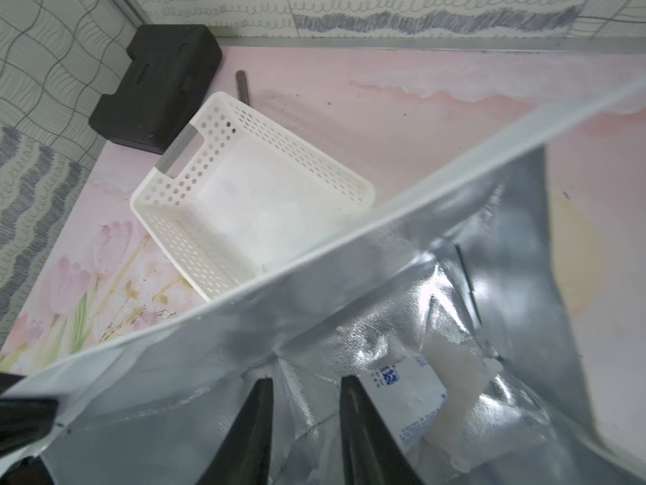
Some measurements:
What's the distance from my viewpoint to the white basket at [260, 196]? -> 43.0 cm.
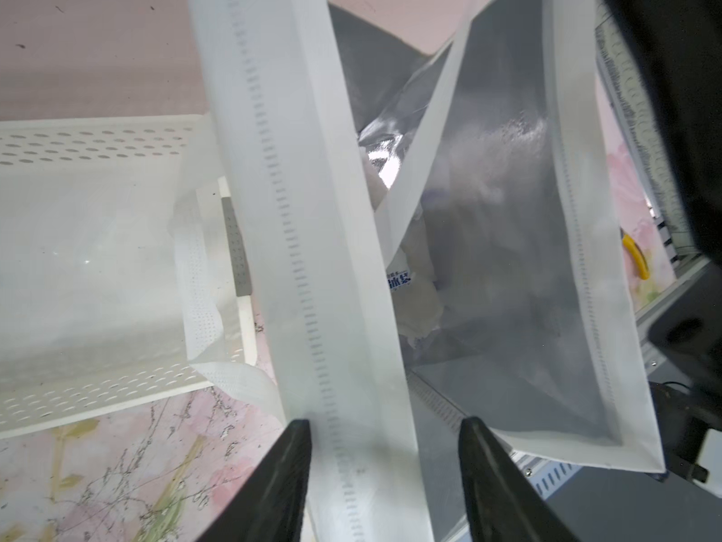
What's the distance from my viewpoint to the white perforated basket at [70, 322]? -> 30.2 cm.
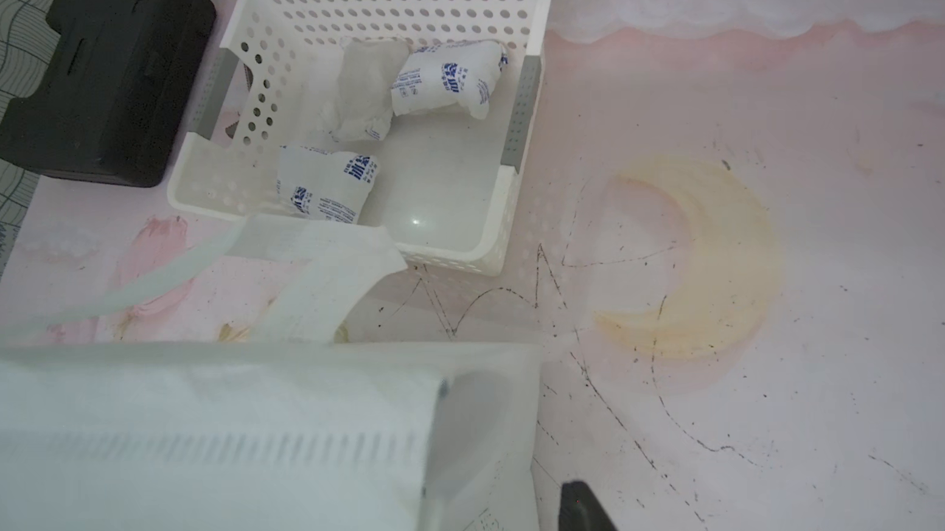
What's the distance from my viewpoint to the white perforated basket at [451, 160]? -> 38.1 cm.
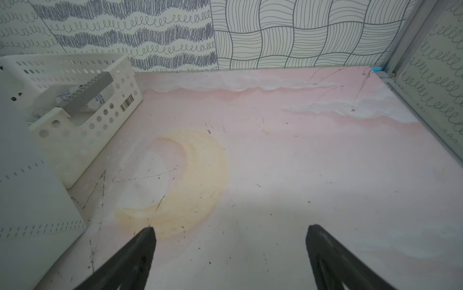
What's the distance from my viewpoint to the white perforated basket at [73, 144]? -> 20.7 cm.
